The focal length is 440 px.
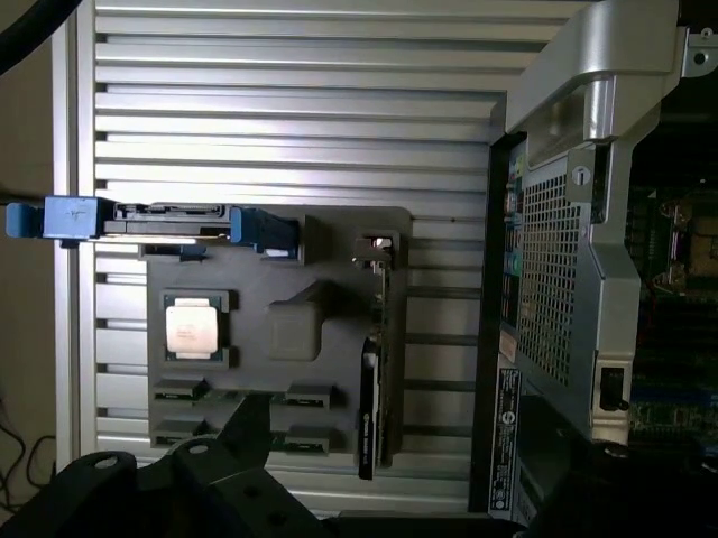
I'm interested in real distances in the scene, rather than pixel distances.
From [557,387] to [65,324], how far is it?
38.9cm

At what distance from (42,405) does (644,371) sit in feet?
5.15

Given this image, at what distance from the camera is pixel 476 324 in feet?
1.20

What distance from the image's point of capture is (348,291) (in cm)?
36.3

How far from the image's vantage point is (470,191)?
36.0cm

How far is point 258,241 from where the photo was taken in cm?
22.3

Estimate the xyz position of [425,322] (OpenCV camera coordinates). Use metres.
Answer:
(0.056, 0.040, 0.369)

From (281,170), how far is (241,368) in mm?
169

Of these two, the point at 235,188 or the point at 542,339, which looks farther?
the point at 235,188

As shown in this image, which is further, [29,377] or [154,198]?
[29,377]

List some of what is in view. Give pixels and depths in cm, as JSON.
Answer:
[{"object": "gpu", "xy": [371, 387], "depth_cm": 29.0}, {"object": "holder", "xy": [294, 336], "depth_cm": 22.3}]

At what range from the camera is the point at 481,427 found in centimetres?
35.5

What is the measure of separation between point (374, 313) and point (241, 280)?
0.430 ft

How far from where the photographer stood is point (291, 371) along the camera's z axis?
369 millimetres

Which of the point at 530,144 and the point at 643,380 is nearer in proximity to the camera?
the point at 530,144

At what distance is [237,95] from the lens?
1.195ft

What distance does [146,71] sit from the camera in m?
0.37

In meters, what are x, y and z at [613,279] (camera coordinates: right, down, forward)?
(0.111, 0.002, 0.191)
